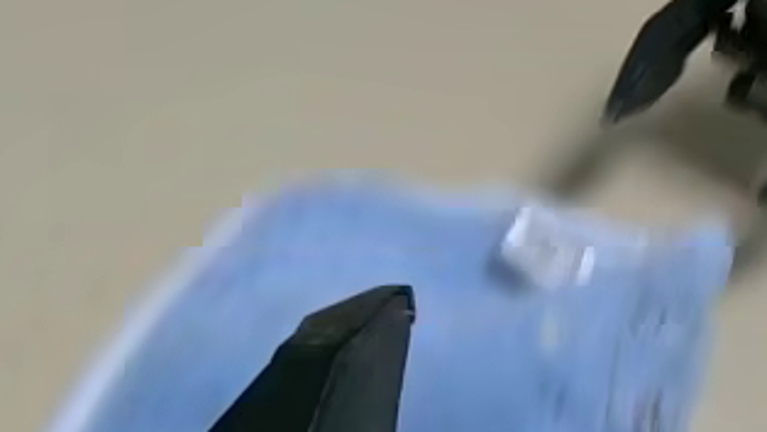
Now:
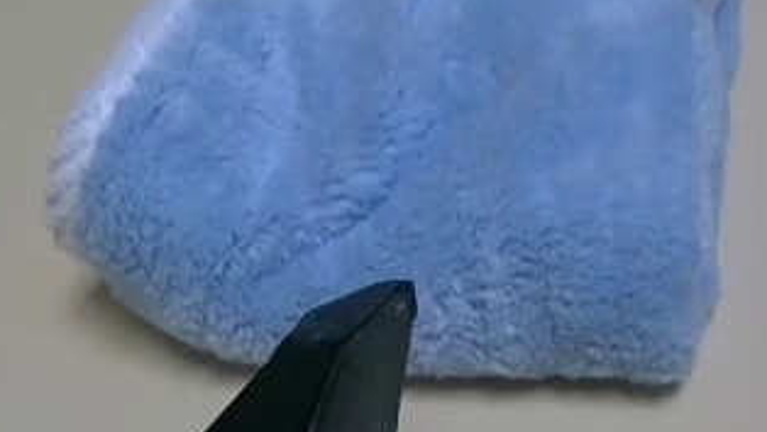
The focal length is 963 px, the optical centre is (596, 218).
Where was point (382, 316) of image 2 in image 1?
on the gripper
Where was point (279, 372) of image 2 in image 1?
on the gripper
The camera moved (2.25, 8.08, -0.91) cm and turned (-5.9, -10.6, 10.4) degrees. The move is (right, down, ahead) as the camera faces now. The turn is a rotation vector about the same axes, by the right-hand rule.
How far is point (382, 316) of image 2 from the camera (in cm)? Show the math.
Match in image 1: it moves with the camera, so can't triangulate
Depth by eye ≈ 10.8 cm
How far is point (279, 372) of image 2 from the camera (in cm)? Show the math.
Match in image 1: it moves with the camera, so can't triangulate
Depth by eye ≈ 9.1 cm
